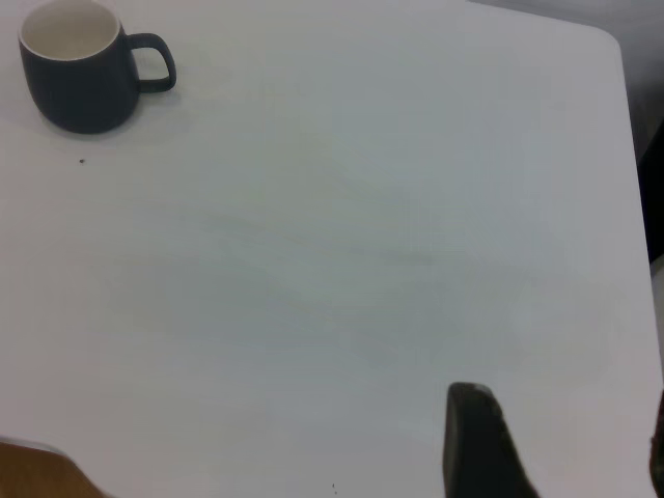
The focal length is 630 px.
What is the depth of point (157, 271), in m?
0.50
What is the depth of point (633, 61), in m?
0.77
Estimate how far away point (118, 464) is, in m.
0.43
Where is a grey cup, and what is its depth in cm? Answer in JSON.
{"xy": [78, 67], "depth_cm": 49.9}
